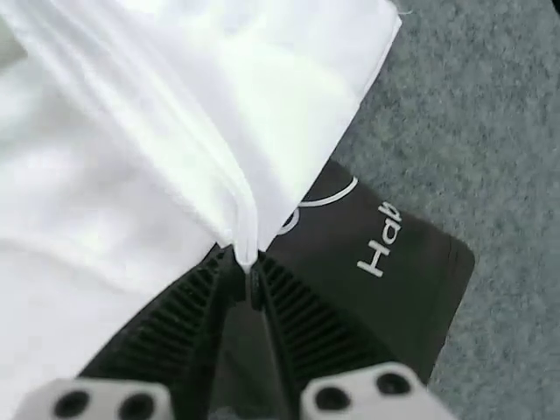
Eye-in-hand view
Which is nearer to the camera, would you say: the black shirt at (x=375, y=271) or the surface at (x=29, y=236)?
the surface at (x=29, y=236)

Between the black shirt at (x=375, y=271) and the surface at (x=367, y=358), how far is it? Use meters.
approx. 0.146 meters

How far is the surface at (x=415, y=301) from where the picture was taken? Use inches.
approx. 9.5 inches

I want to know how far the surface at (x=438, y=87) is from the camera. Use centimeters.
approx. 25.5 centimeters

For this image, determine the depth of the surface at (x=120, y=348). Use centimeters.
approx. 8.7 centimeters

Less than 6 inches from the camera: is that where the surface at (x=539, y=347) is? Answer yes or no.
no

